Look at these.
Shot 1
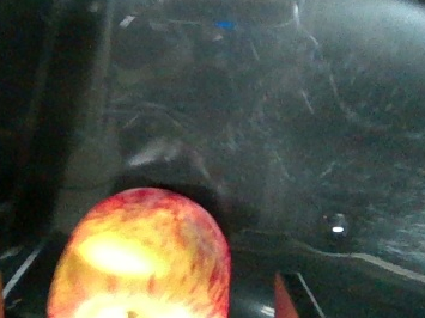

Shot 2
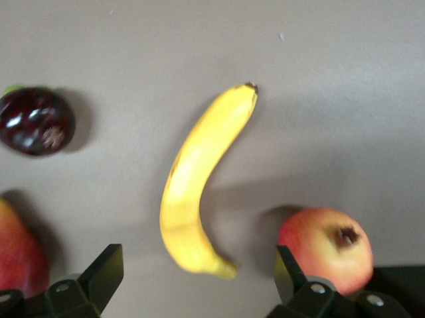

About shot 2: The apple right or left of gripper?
right
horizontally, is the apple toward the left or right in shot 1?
left
